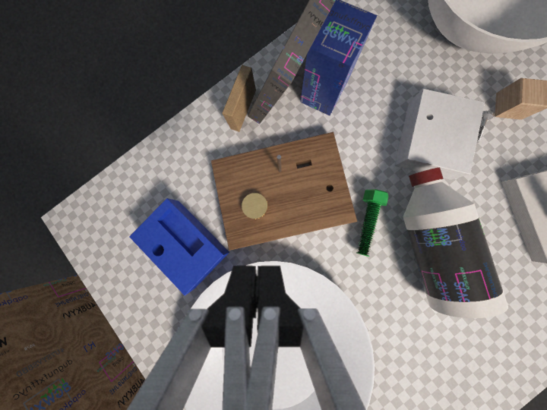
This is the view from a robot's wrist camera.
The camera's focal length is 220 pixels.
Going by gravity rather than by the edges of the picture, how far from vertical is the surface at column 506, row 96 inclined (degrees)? roughly 0 deg
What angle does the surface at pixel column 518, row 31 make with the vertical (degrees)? roughly 53 deg
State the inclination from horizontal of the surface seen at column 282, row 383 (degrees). roughly 0 deg
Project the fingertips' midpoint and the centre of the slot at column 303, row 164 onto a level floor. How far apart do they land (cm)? roughly 10.8 centimeters
